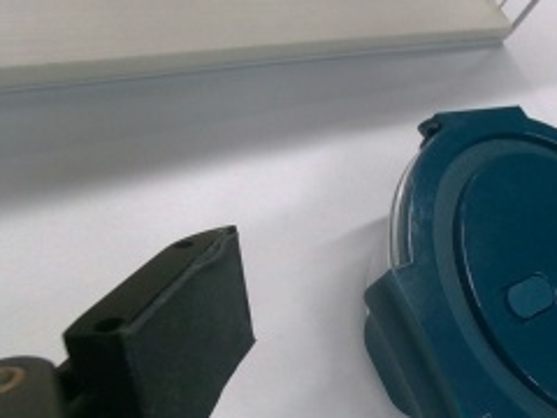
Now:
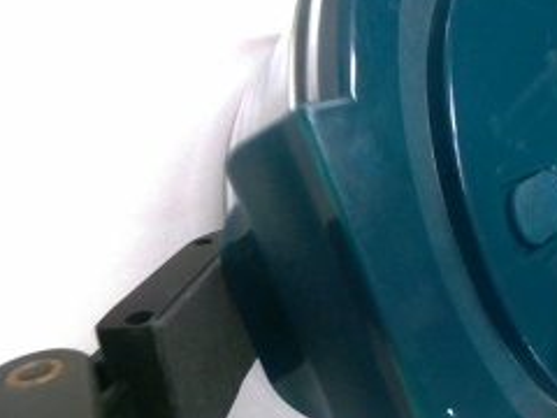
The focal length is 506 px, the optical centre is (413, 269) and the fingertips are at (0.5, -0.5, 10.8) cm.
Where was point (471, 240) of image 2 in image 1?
[481, 318]
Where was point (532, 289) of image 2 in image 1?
[531, 344]
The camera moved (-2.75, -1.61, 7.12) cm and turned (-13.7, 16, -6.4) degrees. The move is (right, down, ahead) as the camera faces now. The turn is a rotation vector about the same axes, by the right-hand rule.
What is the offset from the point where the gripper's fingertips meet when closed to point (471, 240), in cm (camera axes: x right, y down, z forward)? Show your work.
Same point in image 1: (481, 318)
Lens distortion: small
Without the rotation = (481, 318) rotated by (13.7, -16, 6.4) degrees = (339, 195)
Shift in x = 339 − 471 = -132 px
Pixels from centre = 339 − 413 = -74 px
Depth = (focal length × move right − pixels from centre × move ahead) ÷ shift = (506 × (-2.75) − (-74) × 7.12) ÷ (-132) = (-1391.5 − (-526.88)) ÷ (-132) = -864.62 ÷ (-132) = 6.6 cm
Right of the camera = (x − centre x) × depth ÷ focal length = (471 − 413) × 6.6 ÷ 506 = 0.8 cm
Down from the camera = (y − centre y) × depth ÷ focal length = (240 − 269) × 6.6 ÷ 506 = -0.4 cm
Offset = (right, down, depth) − fingertips = (0.8, -0.4, 6.6) − (0.5, -0.5, 10.8) = (0.3, 0.1, -4.2) cm
Between the fingers? maybe
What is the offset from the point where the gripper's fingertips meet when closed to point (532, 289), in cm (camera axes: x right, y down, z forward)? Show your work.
Same point in image 1: (531, 344)
Lens distortion: small
Without the rotation = (531, 344) rotated by (13.7, -16, 6.4) degrees = (385, 226)
Shift in x = 385 − 532 = -147 px
Pixels from centre = 385 − 413 = -28 px
Depth = (focal length × move right − pixels from centre × move ahead) ÷ shift = (506 × (-2.75) − (-28) × 7.12) ÷ (-147) = (-1391.5 − (-199.36)) ÷ (-147) = -1192.14 ÷ (-147) = 8.1 cm
Right of the camera = (x − centre x) × depth ÷ focal length = (532 − 413) × 8.1 ÷ 506 = 1.9 cm
Down from the camera = (y − centre y) × depth ÷ focal length = (289 − 269) × 8.1 ÷ 506 = 0.3 cm
Offset = (right, down, depth) − fingertips = (1.9, 0.3, 8.1) − (0.5, -0.5, 10.8) = (1.4, 0.8, -2.7) cm
Between the fingers? maybe
